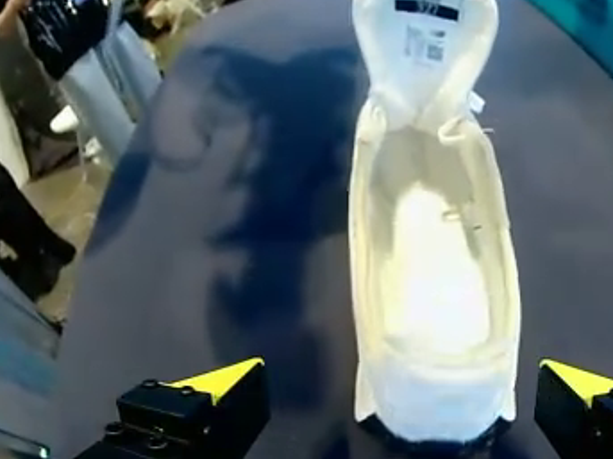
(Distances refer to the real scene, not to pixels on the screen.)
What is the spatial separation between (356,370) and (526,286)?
12.5 centimetres

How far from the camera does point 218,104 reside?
463 millimetres

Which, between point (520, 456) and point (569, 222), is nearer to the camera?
point (520, 456)

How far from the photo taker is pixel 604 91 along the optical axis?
300mm

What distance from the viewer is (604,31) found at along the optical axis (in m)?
0.299

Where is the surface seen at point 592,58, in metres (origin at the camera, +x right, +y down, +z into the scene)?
(0.352, -0.230, 0.344)

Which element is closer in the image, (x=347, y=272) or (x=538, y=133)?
(x=347, y=272)

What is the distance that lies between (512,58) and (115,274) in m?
0.502

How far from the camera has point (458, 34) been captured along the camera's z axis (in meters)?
0.168

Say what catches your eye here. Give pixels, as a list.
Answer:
- shoe [429,236]

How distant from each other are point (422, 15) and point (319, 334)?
205 mm

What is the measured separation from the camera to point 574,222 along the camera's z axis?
230 mm

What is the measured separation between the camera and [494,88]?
0.345 meters

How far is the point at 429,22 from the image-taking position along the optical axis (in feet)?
0.565

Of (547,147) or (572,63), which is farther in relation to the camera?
(572,63)

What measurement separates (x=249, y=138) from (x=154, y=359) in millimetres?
241

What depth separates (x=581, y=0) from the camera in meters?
0.324

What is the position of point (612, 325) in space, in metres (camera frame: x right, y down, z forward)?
(0.193, 0.065, 0.178)
